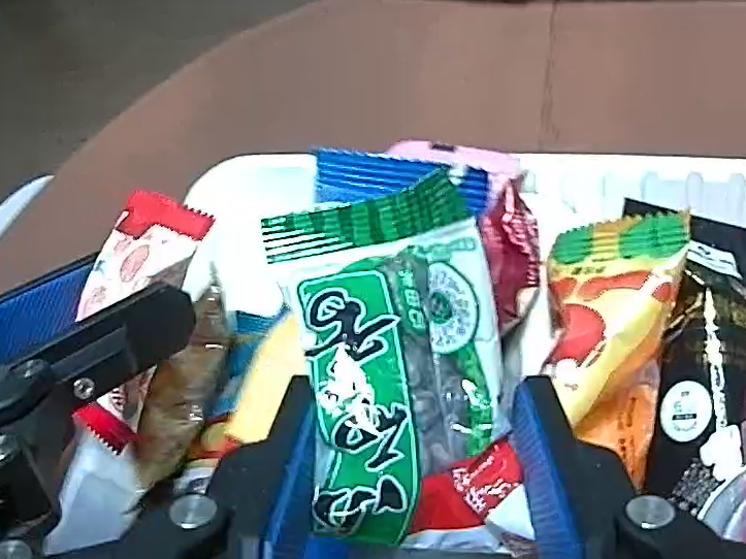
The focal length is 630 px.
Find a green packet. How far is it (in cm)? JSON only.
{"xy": [385, 284], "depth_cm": 12.7}
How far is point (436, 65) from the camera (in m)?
0.312
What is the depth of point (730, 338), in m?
0.146
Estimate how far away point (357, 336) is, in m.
0.123
